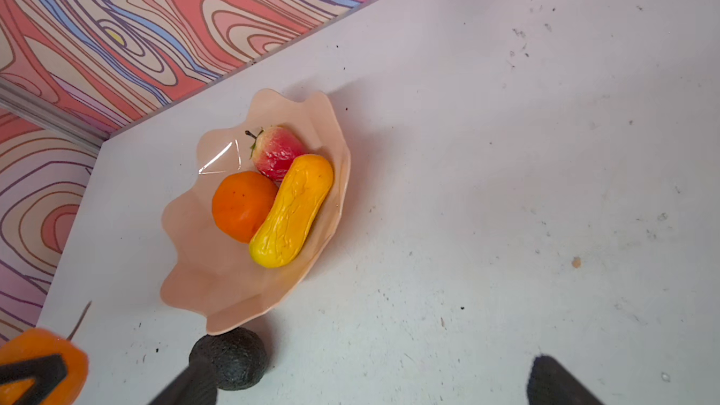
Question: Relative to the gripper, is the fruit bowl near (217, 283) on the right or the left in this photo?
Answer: left

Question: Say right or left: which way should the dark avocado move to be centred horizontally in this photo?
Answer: right

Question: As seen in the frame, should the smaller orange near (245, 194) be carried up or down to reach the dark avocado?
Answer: down

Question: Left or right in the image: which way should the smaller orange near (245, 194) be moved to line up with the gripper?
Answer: right

